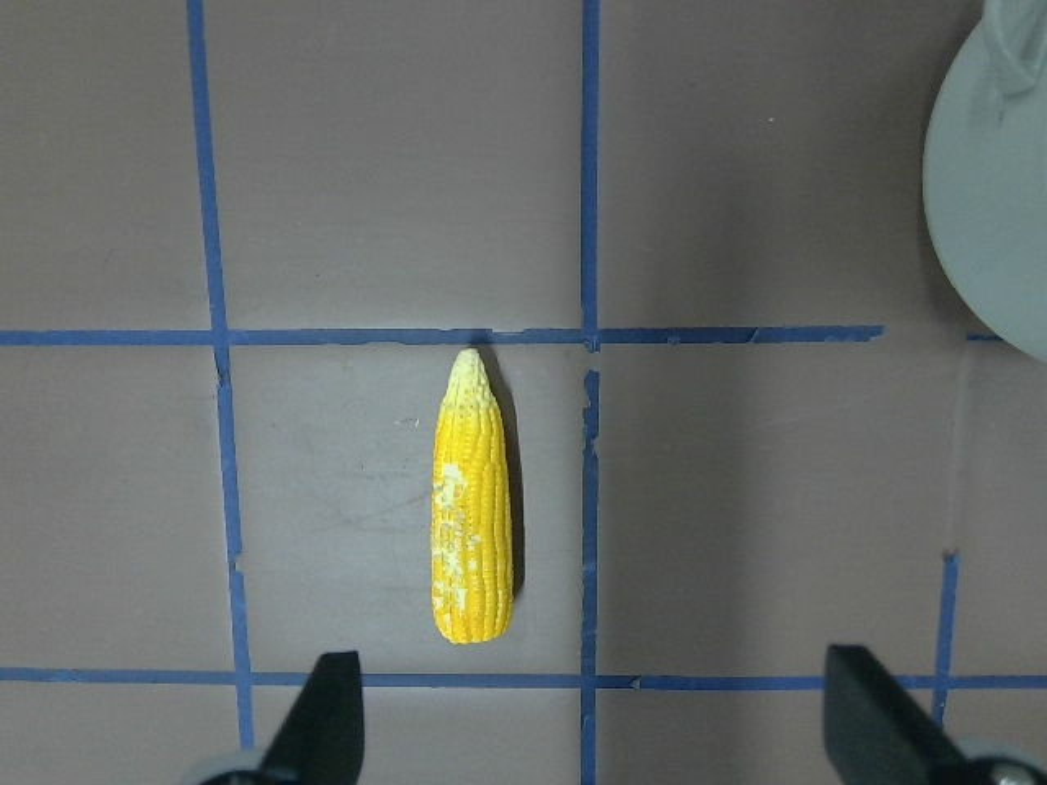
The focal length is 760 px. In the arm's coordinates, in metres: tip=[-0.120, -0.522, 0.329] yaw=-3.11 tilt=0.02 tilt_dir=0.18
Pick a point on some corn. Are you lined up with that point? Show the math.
Corn: at (471, 509)
Spot straight below the gripper: (560, 424)
Gap right in the image ≈ -0.054 m
Gap up in the image ≈ -0.044 m
Image right, in the arm's axes = (cos(yaw), sin(yaw)) = (cos(-3.11), sin(-3.11)) = (-1.000, -0.032)
Image up, in the arm's axes = (-sin(yaw), cos(yaw)) = (0.032, -1.000)
Move = gap right * image right + gap up * image up = -0.054 * (-1.000, -0.032) + (-0.044) * (0.032, -1.000) = (0.053, 0.046) m
New position = tip + move = (-0.120, -0.522) + (0.053, 0.046) = (-0.067, -0.476) m
Distance to move = sqrt(0.053^2 + 0.046^2) = 0.070 m
Lined up (within 0.02 m)? 0.070 >= 0.02, so no
